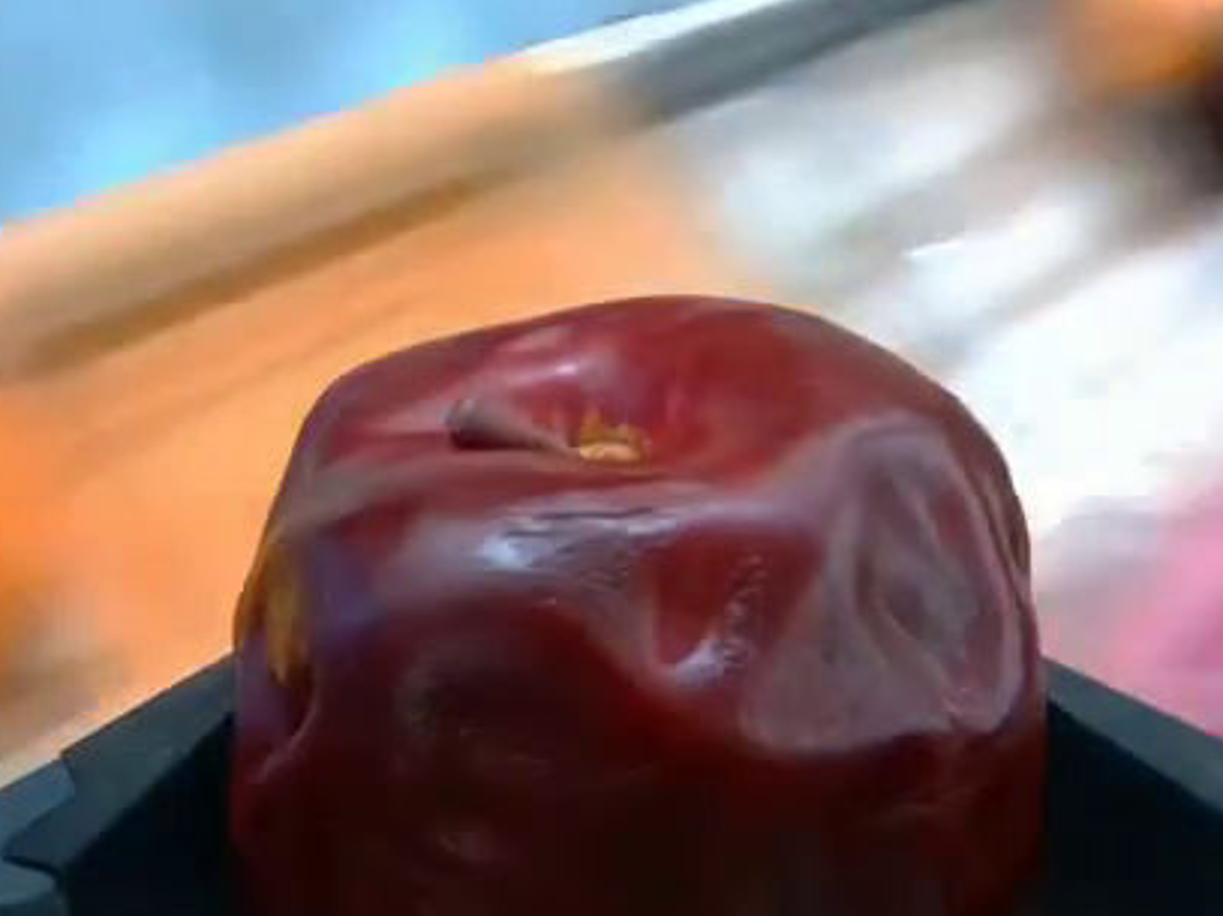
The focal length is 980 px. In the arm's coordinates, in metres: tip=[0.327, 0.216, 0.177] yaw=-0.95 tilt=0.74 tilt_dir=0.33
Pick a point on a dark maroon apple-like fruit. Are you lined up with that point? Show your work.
Dark maroon apple-like fruit: at (638, 689)
Spot straight below the gripper: (627, 685)
Offset right in the image ≈ -0.016 m
Offset up in the image ≈ -0.010 m
Image right, in the arm's axes = (cos(yaw), sin(yaw)) = (cos(-0.95), sin(-0.95)) = (0.582, -0.813)
Image up, in the arm's axes = (-sin(yaw), cos(yaw)) = (0.813, 0.582)
Move = offset right × image right + offset up × image up = -0.016 × (0.582, -0.813) + (-0.010) × (0.813, 0.582) = (-0.017, 0.007) m
Goal = tip + move = (0.327, 0.216) + (-0.017, 0.007) = (0.310, 0.223) m
Distance to move = √((-0.017)² + 0.007²) = 0.018 m
Lined up (within 0.02 m)? 0.018 < 0.02, so yes
